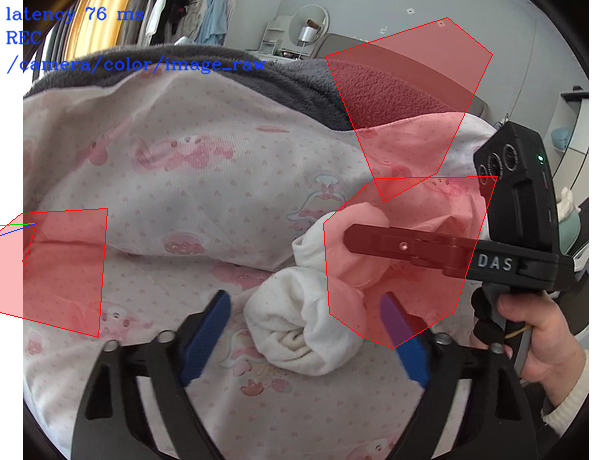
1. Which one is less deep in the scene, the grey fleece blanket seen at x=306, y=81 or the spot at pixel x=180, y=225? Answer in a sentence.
Of the spot at pixel x=180, y=225 and the grey fleece blanket seen at x=306, y=81, the one nearer the lens is the spot at pixel x=180, y=225.
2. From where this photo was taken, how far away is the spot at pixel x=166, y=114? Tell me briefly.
The spot at pixel x=166, y=114 sits 12.3 cm from the camera.
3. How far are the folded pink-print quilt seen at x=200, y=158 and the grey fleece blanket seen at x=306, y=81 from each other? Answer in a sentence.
The straight-line distance between the folded pink-print quilt seen at x=200, y=158 and the grey fleece blanket seen at x=306, y=81 is 20.5 cm.
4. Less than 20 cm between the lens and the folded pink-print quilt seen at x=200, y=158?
Yep
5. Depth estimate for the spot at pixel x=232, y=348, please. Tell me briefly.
The depth of the spot at pixel x=232, y=348 is 11.3 cm.
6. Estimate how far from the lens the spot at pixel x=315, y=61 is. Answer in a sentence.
The camera sees the spot at pixel x=315, y=61 at a depth of 27.7 cm.
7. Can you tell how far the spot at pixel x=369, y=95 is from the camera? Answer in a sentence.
The scene depth at the spot at pixel x=369, y=95 is 21.4 cm.
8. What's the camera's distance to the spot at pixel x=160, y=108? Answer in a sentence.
The image puts the spot at pixel x=160, y=108 at a depth of 11.9 cm.
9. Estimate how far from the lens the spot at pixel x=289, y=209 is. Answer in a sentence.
The spot at pixel x=289, y=209 has a depth from the camera of 15.0 cm.
